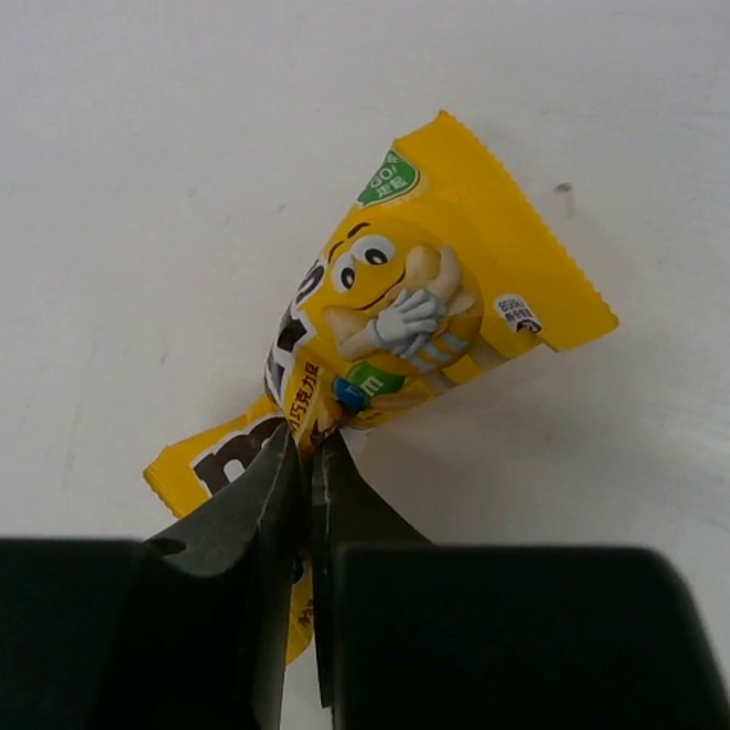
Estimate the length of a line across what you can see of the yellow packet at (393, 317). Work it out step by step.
Real span: about 11.5 cm
Edges: (159, 494), (534, 212)
Span in pixels = sqrt((534 - 159)^2 + (494 - 212)^2) = 469 px
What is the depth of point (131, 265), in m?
0.22
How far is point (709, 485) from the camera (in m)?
0.15
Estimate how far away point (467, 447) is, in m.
0.17
